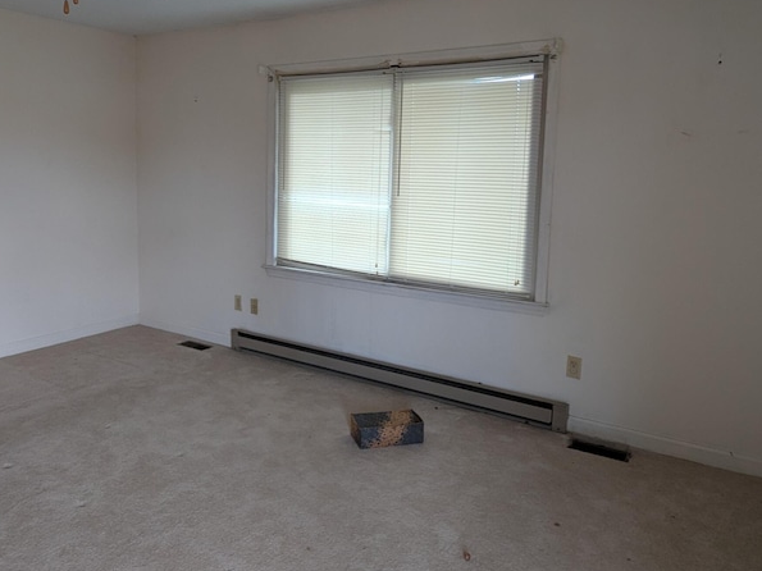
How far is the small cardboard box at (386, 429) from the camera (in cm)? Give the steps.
Edges: (350, 432), (424, 425)
Real size ≈ 37.1 cm
Apparent size = √((424 − 350)² + (432 − 425)²) = 74 px
Focal length ≈ 550 px
Depth = focal length × real size / apparent size = 550 × 37.1 / 74 = 275.7 cm
